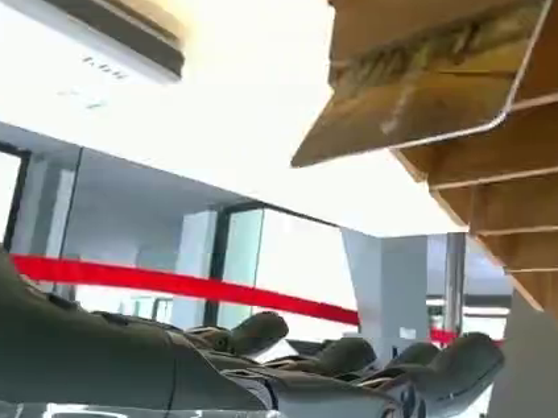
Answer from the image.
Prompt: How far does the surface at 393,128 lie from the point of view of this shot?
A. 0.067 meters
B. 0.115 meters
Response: B. 0.115 meters

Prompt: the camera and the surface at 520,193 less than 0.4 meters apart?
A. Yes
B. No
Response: A. Yes

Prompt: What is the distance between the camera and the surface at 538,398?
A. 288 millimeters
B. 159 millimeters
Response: A. 288 millimeters

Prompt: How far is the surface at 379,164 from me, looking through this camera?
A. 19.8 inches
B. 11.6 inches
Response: A. 19.8 inches

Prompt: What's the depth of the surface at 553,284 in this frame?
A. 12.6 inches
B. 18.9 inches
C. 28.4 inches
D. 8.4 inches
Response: D. 8.4 inches

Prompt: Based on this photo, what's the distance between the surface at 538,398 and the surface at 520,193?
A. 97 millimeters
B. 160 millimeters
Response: B. 160 millimeters

